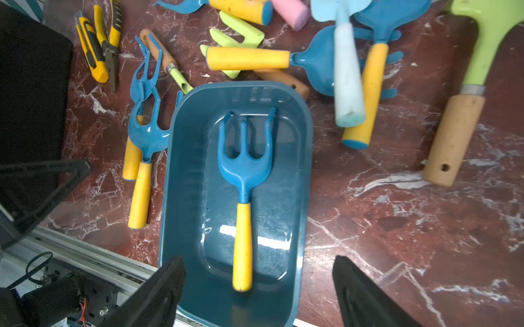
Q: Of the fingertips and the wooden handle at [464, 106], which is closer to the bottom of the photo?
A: The fingertips are nearer the bottom of the photo than the wooden handle at [464, 106].
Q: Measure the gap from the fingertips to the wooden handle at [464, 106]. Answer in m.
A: About 0.224 metres straight-line.
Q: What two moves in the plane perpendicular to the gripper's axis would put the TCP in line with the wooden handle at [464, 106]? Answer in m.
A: Move the gripper 0.188 metres right and 0.055 metres up.
